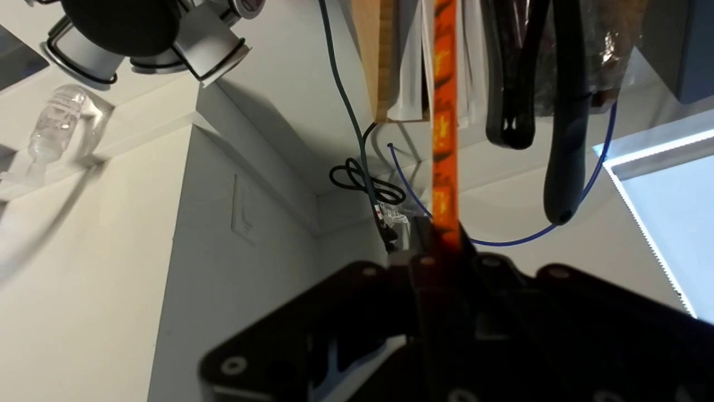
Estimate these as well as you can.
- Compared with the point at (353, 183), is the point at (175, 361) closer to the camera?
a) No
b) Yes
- b
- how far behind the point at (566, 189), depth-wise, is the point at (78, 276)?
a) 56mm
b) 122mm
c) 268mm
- c
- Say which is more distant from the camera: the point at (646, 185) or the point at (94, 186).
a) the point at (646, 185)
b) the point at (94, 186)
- a
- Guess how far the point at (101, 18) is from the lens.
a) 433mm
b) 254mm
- b
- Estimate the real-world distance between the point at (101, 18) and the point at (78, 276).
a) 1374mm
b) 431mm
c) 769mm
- b
